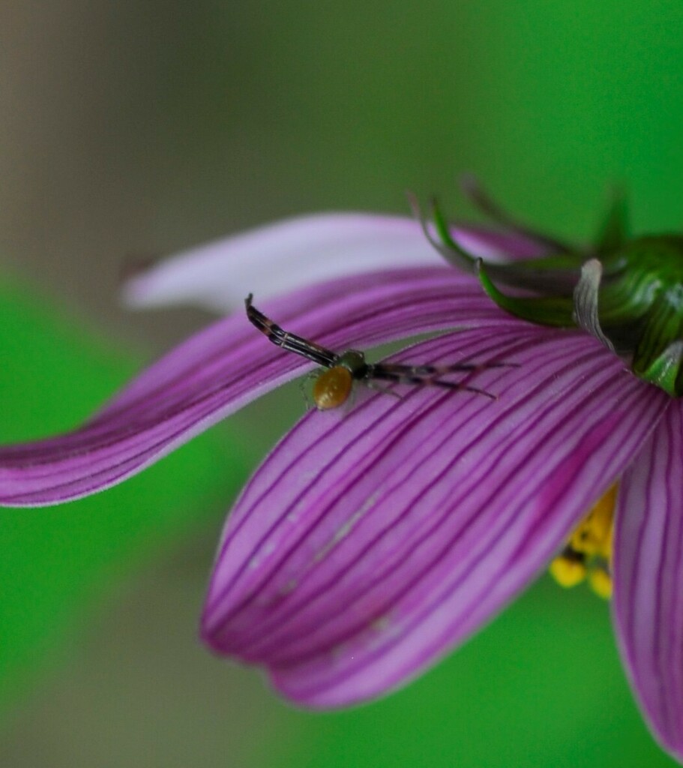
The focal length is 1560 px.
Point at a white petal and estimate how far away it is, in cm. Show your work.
Position in the image: (280, 259)
Opposite edges: (124, 291), (423, 233)
Size in the image = sqrt((423 - 124)**2 + (291 - 233)**2) = 305 px
Actual size ~ 2.5 cm
Depth = focal length * actual size / size in the image = 1560 * 2.5 / 305 = 12.8 cm
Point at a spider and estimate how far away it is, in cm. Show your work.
Position in the image: (357, 364)
Opposite edges: (249, 319), (495, 397)
Size in the image = sqrt((495 - 249)**2 + (397 - 319)**2) = 258 px
Actual size ~ 1.6 cm
Depth = focal length * actual size / size in the image = 1560 * 1.6 / 258 = 9.7 cm
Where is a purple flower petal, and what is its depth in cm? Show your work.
Position in the image: (421, 511)
Opposite edges: (229, 653), (621, 365)
Size in the image = sqrt((621 - 229)**2 + (653 - 365)**2) = 486 px
Actual size ~ 2.9 cm
Depth = focal length * actual size / size in the image = 1560 * 2.9 / 486 = 9.3 cm
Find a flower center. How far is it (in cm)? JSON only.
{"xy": [588, 549], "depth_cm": 11.6}
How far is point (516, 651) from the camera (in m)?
0.17
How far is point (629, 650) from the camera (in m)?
0.09
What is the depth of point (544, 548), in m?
0.09
